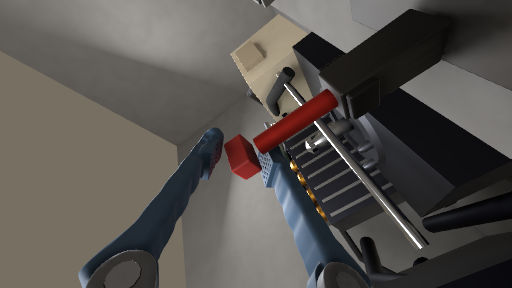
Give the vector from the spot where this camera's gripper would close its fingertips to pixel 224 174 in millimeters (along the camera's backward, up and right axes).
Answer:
(-2807, -485, -491)

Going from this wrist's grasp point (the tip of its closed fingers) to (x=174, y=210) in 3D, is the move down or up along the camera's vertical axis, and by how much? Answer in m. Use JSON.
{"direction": "down", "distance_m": 0.029}

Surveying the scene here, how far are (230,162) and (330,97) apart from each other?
0.286ft

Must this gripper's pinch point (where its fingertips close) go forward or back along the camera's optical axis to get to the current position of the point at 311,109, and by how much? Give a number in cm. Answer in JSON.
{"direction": "back", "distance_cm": 4.2}

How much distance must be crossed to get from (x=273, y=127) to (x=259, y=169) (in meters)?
0.04

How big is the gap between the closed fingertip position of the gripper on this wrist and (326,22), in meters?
0.25

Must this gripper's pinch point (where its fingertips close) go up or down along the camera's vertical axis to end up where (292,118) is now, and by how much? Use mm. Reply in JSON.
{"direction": "up", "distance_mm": 23}

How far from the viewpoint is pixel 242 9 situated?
2634 mm

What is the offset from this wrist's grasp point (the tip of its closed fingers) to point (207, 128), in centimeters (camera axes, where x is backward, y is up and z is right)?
(-360.6, 31.9, -97.2)

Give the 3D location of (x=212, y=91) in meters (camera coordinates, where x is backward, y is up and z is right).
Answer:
(-3.394, 0.959, -0.794)

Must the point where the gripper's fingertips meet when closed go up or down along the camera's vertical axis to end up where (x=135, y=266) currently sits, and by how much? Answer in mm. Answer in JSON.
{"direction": "down", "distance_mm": 35}

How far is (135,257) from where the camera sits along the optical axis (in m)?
0.06

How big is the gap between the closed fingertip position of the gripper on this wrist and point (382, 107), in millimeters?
737

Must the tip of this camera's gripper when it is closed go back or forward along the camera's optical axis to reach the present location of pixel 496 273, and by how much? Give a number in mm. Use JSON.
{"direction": "forward", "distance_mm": 269}

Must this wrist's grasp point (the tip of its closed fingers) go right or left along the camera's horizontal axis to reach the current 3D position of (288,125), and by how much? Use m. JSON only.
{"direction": "right", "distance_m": 0.039}

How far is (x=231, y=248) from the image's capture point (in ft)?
7.73

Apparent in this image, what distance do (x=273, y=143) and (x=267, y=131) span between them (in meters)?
0.01

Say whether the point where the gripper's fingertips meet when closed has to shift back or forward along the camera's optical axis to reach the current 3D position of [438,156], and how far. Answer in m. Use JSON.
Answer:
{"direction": "forward", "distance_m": 0.379}

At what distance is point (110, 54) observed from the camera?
252.0 centimetres

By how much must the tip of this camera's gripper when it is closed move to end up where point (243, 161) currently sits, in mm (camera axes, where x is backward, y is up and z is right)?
(38, -9, 6)
